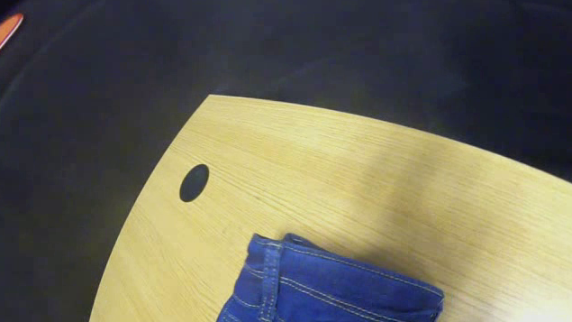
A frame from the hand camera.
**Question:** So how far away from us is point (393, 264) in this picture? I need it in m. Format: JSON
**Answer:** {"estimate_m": 0.17}

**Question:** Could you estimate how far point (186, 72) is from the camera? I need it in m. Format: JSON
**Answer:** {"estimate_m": 0.44}

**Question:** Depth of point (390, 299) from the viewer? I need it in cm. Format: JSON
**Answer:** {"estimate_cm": 13}

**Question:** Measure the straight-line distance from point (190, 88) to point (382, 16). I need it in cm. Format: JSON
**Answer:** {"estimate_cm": 34}

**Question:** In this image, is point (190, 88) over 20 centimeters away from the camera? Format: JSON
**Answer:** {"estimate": true}

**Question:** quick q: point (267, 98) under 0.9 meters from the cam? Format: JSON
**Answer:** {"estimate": true}

